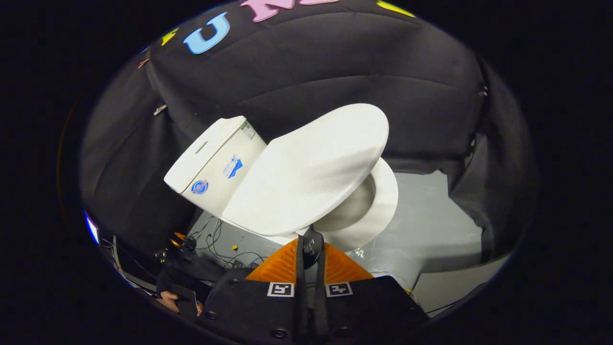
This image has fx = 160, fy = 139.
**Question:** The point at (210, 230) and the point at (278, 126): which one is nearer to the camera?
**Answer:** The point at (278, 126).

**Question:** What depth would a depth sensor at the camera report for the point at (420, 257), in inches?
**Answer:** 17 inches.

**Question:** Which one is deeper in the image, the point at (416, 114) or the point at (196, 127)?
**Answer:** The point at (196, 127).

